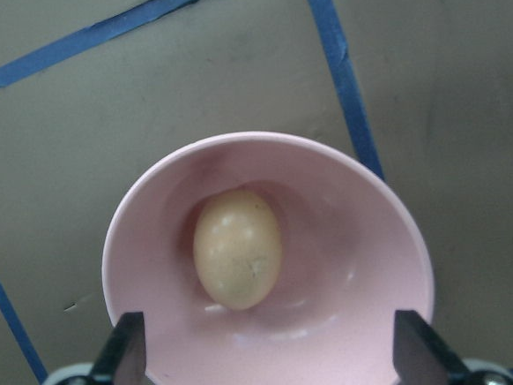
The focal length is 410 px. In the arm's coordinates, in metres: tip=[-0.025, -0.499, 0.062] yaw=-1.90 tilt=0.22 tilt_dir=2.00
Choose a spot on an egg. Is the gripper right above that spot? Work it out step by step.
Egg: at (237, 239)
Going straight down, the gripper lands at: (271, 281)
Error right in the image ≈ -0.016 m
Error up in the image ≈ 0.020 m
Image right, in the arm's axes = (cos(yaw), sin(yaw)) = (cos(-1.90), sin(-1.90)) = (-0.323, -0.946)
Image up, in the arm's axes = (-sin(yaw), cos(yaw)) = (0.946, -0.323)
Move = error right * image right + error up * image up = -0.016 * (-0.323, -0.946) + 0.020 * (0.946, -0.323) = (0.024, 0.009) m
New position = tip + move = (-0.025, -0.499) + (0.024, 0.009) = (-0.001, -0.490) m
Length of the move = sqrt(0.024^2 + 0.009^2) = 0.026 m
Lined up (within 0.02 m)? 0.026 >= 0.02, so no
